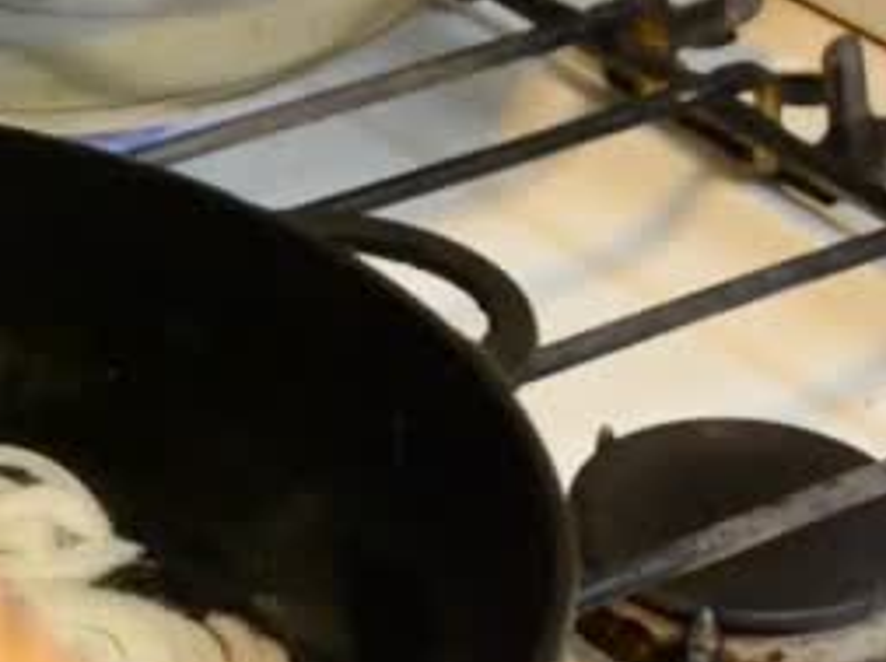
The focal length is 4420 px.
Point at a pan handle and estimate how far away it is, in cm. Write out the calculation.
Location: (446, 267)
Opposite edges: (299, 211), (537, 334)
Size in the image = sqrt((537 - 299)^2 + (334 - 211)^2) = 268 px
Real size: about 4.2 cm
Distance = focal length * real size / size in the image = 4420 * 4.2 / 268 = 69.3 cm
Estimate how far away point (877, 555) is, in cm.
67.3
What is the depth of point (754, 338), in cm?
75.4
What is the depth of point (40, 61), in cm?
75.5
